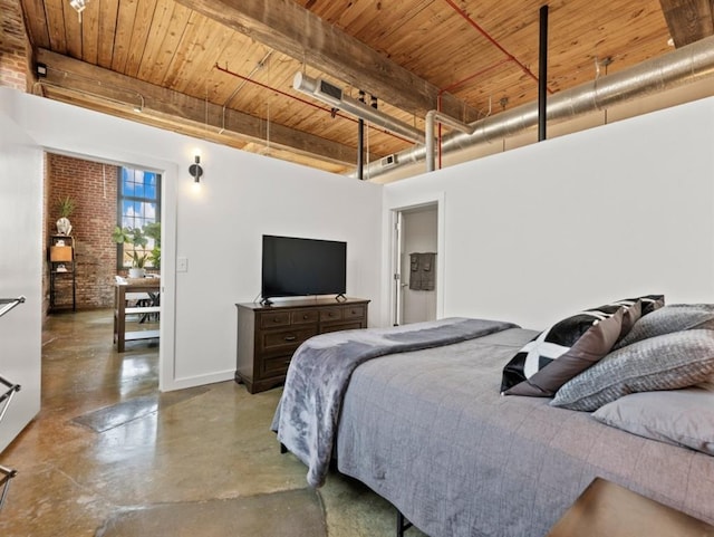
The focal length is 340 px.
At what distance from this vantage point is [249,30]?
2553 mm

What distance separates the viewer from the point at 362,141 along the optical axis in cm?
476

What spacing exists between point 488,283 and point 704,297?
155 centimetres

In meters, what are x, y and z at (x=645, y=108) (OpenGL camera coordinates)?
(3.03, 1.68, -3.62)

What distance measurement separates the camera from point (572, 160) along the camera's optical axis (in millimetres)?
2885

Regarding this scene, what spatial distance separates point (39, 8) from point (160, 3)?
115 cm

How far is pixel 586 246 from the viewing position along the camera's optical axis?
2801 mm

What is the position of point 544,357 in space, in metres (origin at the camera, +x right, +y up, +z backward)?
(0.66, -0.31, -1.21)

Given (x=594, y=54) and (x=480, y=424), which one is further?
(x=594, y=54)

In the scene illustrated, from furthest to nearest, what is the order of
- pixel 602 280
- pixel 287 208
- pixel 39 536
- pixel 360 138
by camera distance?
pixel 360 138 > pixel 287 208 > pixel 602 280 > pixel 39 536

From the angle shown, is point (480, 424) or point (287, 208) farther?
point (287, 208)

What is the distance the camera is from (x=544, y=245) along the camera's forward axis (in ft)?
10.0

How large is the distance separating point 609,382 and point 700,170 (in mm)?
2256

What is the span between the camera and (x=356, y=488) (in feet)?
5.79

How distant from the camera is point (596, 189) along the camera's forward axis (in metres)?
2.75

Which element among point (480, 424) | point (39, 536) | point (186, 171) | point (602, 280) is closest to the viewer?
point (480, 424)

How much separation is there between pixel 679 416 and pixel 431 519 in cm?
82

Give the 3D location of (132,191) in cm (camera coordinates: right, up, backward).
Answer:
(-546, 187, -838)

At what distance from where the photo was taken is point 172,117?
4.30 m

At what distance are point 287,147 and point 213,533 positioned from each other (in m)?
4.93

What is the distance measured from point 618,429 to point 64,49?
207 inches

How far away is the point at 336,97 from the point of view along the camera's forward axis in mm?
3221
